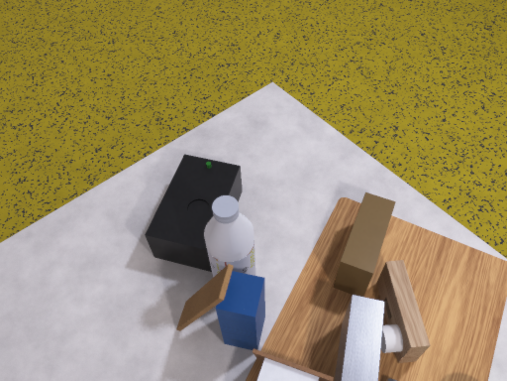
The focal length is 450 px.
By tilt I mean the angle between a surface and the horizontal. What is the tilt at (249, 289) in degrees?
0 deg

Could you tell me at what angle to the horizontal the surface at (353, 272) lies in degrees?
89 deg

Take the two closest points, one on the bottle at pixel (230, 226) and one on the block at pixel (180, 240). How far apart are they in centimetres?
0.5 centimetres

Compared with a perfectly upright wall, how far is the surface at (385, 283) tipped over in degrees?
0 deg

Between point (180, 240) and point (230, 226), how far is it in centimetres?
13.1 centimetres

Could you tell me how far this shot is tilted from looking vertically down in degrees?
36 deg

